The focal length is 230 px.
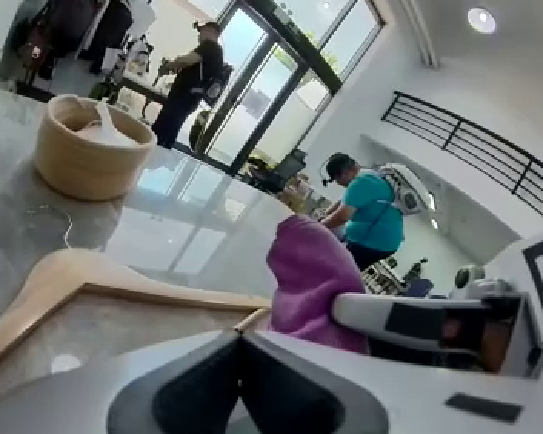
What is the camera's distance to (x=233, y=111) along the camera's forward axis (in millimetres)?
3477

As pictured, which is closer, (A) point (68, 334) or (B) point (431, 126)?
(A) point (68, 334)

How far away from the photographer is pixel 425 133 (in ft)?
13.851

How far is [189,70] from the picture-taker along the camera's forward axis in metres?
1.652

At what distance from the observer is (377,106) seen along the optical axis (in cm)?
466.2

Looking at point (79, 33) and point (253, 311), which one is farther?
point (79, 33)

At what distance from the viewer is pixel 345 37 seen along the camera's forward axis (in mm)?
3715

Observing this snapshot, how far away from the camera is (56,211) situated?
0.660 feet

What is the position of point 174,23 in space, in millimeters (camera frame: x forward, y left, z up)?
(2332, 1170, 2535)

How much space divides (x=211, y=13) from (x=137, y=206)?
355.0 centimetres

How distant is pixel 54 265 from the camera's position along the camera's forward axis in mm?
150

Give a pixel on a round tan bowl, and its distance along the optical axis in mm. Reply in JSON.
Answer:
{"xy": [94, 150], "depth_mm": 211}

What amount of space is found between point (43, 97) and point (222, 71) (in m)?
1.977

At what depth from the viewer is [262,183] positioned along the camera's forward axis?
12.171 ft

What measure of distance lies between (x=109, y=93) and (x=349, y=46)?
4.249m

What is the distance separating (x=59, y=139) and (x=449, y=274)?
722.4 cm

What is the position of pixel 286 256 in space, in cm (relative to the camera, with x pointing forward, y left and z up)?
(20.2, -1.4, -3.4)

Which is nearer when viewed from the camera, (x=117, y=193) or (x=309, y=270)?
(x=309, y=270)
